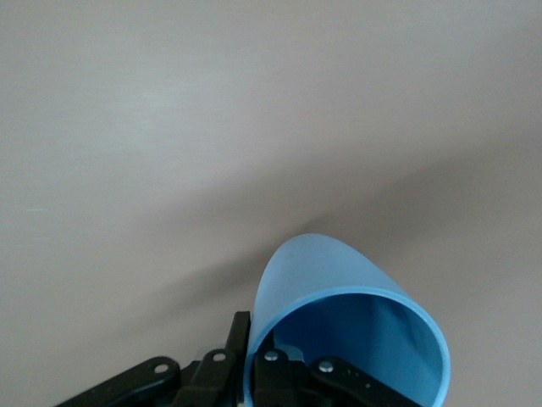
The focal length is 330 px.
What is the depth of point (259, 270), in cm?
30.9
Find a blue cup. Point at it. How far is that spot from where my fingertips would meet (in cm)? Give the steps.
Where the fingertips would meet: pixel (253, 331), depth ≈ 16.4 cm
Blue cup: pixel (390, 341), depth ≈ 17.5 cm
Forward = object depth - fingertip depth = 17.5 - 16.4 = 1.1 cm
Right of the fingertips ≈ 7.3 cm
Down from the fingertips ≈ 1.0 cm
Total distance = sqrt(forward^2 + right^2 + down^2) = sqrt(1.1^2 + 7.3^2 + 1.0^2) = 7.4 cm
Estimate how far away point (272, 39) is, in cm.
27.5
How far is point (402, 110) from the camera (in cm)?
30.1
